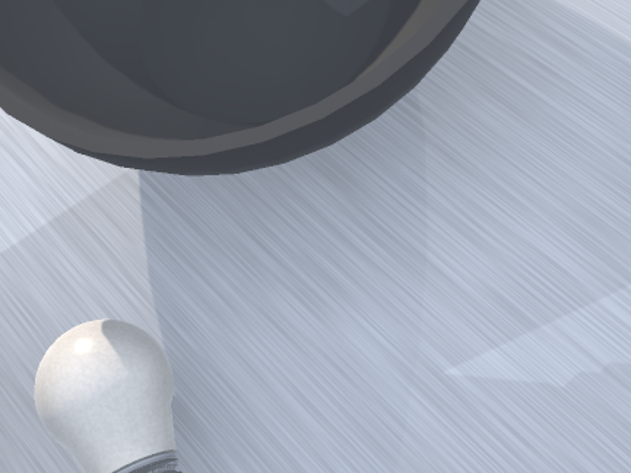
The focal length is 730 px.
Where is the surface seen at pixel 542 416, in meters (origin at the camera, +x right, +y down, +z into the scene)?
(0.044, 0.035, 0.146)

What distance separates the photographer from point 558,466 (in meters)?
0.142

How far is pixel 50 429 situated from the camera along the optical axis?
0.140 metres

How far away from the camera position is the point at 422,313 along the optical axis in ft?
0.512

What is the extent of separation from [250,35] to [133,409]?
3.75 inches

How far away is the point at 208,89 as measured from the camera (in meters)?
0.178

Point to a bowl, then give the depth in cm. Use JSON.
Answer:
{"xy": [209, 12], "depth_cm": 18.5}

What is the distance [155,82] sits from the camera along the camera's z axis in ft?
0.592

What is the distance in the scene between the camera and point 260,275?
165mm

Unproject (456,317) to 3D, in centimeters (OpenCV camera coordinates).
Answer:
(2.9, 1.7, 15.4)

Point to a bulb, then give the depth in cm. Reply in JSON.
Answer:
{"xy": [120, 432], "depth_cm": 13.6}

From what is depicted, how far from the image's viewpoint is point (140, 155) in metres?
0.125

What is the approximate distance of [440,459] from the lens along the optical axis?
0.147 metres

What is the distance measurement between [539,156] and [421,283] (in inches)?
1.49
